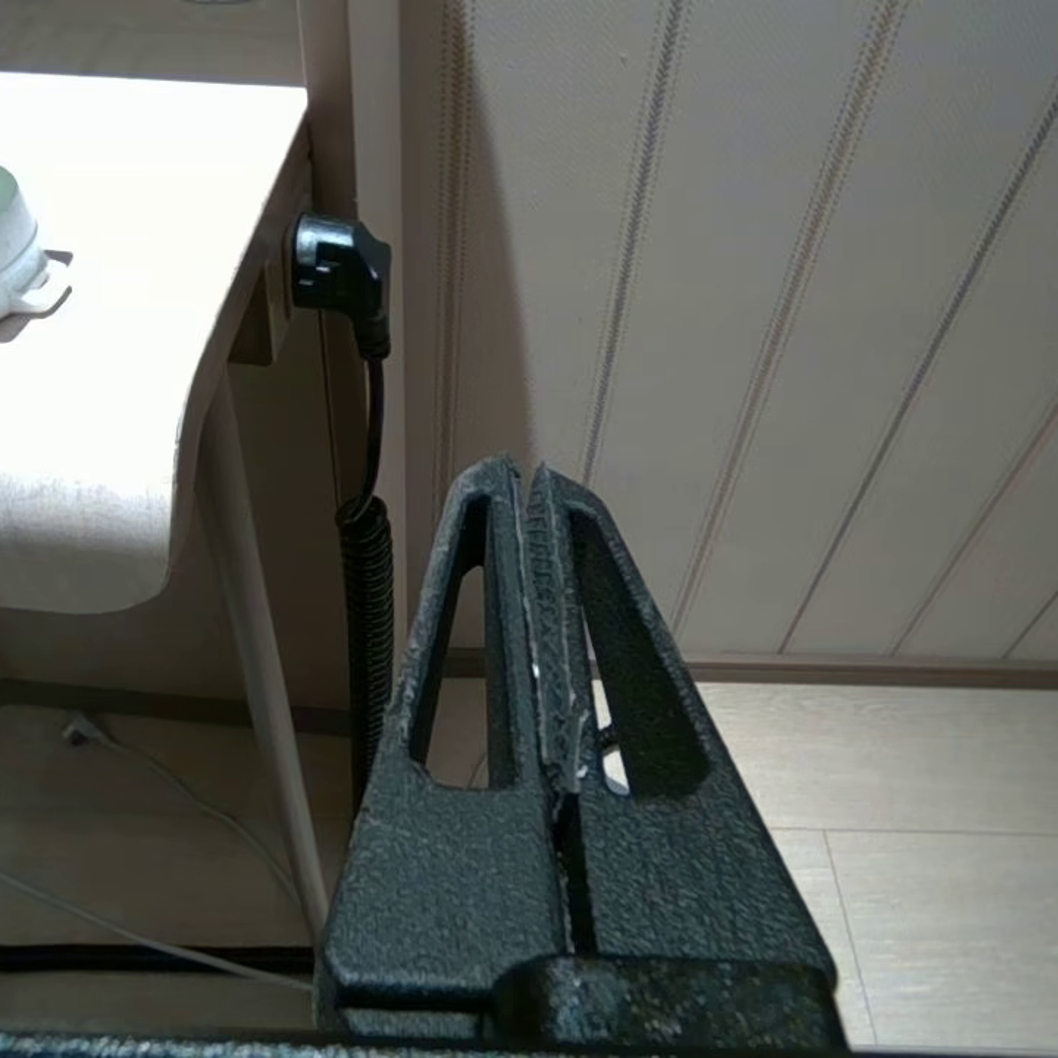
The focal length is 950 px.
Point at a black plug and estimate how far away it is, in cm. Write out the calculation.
Pixel: (343, 259)
Edge pixels: (292, 285), (386, 287)
Apparent size = √((386 − 292)² + (287 − 285)²) = 94 px
Physical size ≈ 3.3 cm
Depth = focal length × physical size ÷ apparent size = 950 × 3.3 ÷ 94 = 33.4 cm
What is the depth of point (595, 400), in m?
0.673
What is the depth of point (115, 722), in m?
0.972
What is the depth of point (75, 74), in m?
0.350
